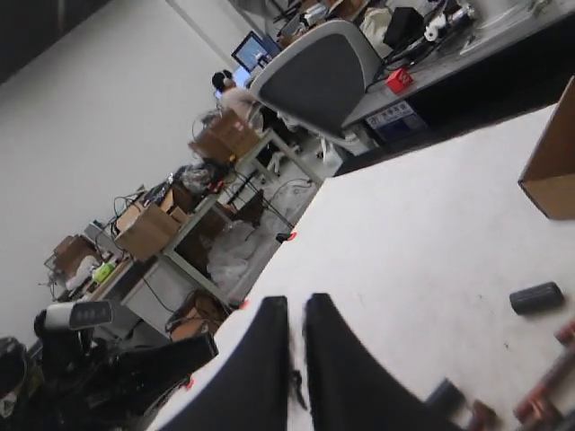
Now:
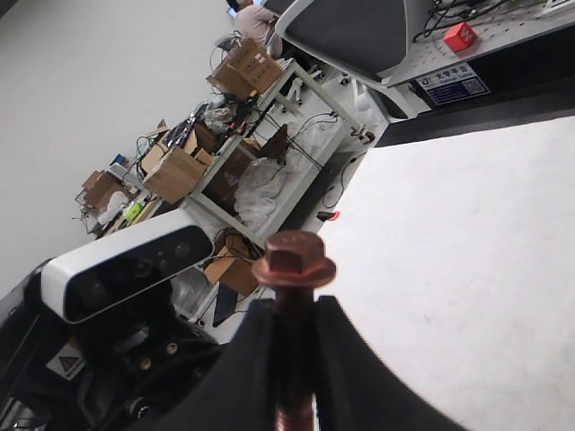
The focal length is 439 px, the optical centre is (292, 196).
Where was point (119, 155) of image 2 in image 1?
[94, 221]
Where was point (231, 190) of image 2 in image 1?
[204, 252]
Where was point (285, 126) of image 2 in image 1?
[262, 190]
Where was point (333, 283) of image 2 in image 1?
[285, 289]
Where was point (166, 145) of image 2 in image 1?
[143, 205]
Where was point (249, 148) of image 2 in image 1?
[225, 211]
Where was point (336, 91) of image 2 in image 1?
[312, 162]
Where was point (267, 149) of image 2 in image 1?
[243, 213]
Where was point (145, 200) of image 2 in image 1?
[117, 261]
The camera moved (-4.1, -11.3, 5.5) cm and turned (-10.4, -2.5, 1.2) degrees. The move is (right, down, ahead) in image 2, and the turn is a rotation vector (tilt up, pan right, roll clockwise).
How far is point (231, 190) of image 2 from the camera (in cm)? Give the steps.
In image 1: (204, 252)
Lens distortion: small
Corrected for the turn = (204, 252) rotated by (10.4, 2.5, -1.2) degrees = (225, 173)
Disparity in y = 173 - 190 = -17 px
Pixels from centre = 173 - 196 = -23 px
Depth = (focal length * move down - pixels from centre * move ahead) / disparity = (439 * (-11.3) - (-23) * 5.5) / (-17) = (-4960.7 - (-126.5)) / (-17) = -4834.2 / (-17) = 284.4 cm
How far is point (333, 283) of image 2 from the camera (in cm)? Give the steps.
In image 1: (285, 289)
Lens distortion: small
Corrected for the turn = (285, 289) rotated by (10.4, 2.5, -1.2) degrees = (305, 208)
Disparity in y = 208 - 283 = -75 px
Pixels from centre = 208 - 196 = 12 px
Depth = (focal length * move down - pixels from centre * move ahead) / disparity = (439 * (-11.3) - 12 * 5.5) / (-75) = (-4960.7 - 66) / (-75) = -5026.7 / (-75) = 67.0 cm
